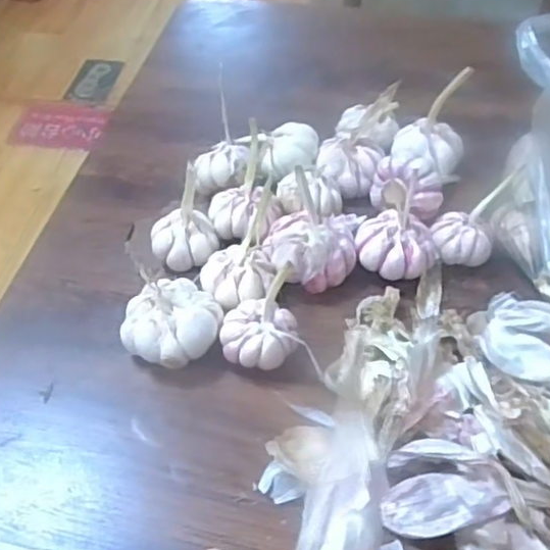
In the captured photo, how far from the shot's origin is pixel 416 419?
1.236 feet

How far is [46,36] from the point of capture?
2.520m

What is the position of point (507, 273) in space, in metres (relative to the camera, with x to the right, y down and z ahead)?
(0.167, 0.000, 0.480)

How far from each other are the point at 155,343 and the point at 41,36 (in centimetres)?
247.0

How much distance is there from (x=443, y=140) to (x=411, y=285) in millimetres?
145

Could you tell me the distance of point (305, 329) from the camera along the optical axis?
17.81 inches

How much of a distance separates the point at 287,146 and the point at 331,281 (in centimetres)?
13.3

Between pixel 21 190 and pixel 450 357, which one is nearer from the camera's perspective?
pixel 450 357

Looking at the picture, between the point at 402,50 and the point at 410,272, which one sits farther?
the point at 402,50

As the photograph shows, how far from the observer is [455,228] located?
0.483 m

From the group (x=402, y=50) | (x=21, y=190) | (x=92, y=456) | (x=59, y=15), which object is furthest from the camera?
(x=59, y=15)

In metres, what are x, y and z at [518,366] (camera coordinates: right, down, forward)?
(0.131, 0.050, 0.358)

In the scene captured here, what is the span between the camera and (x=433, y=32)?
0.739 m

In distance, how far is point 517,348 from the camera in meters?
0.358

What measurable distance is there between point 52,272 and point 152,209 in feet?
0.326

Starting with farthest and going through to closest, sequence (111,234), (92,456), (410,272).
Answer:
(111,234) → (410,272) → (92,456)

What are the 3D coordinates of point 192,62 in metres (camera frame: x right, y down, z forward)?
(-0.087, -0.220, 0.684)

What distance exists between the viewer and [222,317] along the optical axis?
42.8cm

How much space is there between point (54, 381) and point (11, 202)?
4.391 feet

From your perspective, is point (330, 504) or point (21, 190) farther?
point (21, 190)

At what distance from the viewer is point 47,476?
1.229ft

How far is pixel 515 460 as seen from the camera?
0.360 metres

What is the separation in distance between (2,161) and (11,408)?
4.883ft
